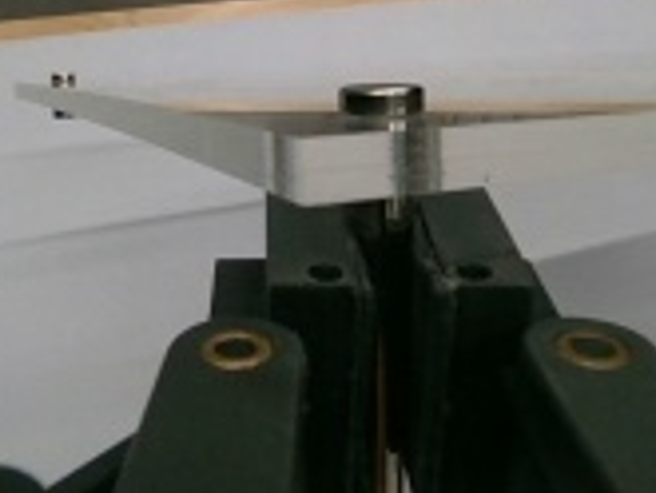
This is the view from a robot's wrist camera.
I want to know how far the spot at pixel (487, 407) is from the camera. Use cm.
Roughly 8.3 cm.

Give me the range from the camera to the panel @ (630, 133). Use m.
About 0.090 m from the camera.

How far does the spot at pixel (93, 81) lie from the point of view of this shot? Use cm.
Looks like 39.6 cm.

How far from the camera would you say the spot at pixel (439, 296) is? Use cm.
Somewhere near 8.0 cm.

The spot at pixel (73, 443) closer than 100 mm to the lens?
nope

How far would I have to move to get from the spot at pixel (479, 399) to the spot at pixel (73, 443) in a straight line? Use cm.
It's about 19.6 cm.

